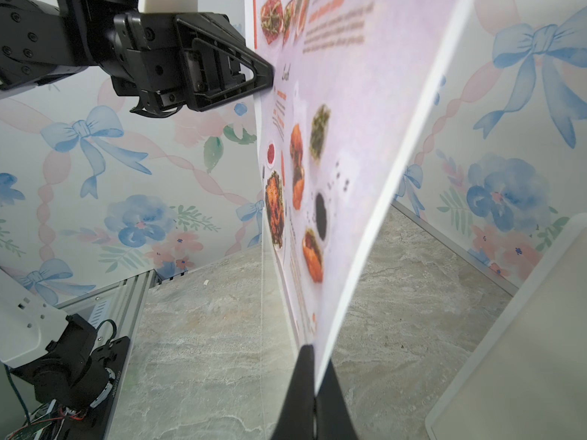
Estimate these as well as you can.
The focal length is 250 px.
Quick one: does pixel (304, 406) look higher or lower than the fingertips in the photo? Lower.
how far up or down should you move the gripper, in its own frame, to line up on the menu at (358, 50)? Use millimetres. Up: 95 millimetres.
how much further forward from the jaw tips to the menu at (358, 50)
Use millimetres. Around 14 millimetres.
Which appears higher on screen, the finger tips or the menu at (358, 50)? The menu at (358, 50).
